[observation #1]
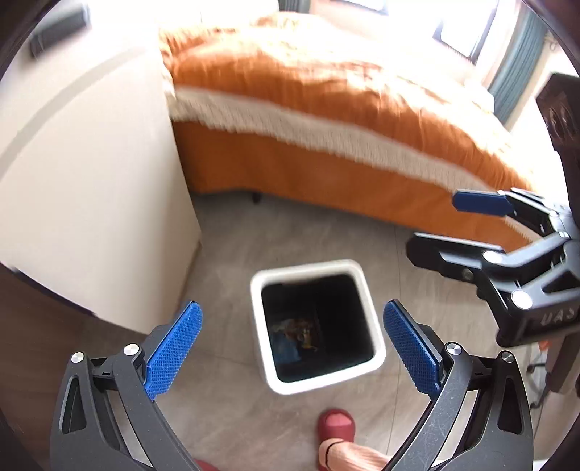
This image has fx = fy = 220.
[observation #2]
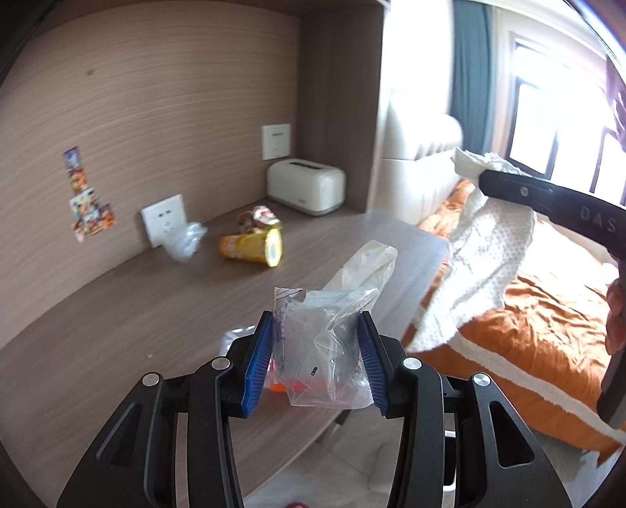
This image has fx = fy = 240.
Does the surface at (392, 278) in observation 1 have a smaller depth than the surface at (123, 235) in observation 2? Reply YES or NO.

NO

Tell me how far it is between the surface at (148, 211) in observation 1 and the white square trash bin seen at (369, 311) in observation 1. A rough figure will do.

~42 cm

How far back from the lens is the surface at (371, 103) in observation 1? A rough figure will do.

~39 cm

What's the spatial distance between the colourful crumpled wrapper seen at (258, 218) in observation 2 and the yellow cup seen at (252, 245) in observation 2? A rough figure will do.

~7 cm

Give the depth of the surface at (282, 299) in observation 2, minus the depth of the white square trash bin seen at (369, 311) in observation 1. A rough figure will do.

-24 cm

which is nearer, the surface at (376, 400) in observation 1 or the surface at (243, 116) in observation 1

the surface at (243, 116) in observation 1

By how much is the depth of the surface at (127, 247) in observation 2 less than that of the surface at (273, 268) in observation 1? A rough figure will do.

35 cm

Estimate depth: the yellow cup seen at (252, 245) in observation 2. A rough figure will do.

~35 cm

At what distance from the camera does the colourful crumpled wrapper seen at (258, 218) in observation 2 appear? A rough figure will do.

~39 cm

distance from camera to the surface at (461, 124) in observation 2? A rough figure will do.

~164 cm

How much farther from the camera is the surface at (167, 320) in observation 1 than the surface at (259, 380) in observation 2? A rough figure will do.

38 cm

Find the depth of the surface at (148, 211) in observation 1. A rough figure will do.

~32 cm

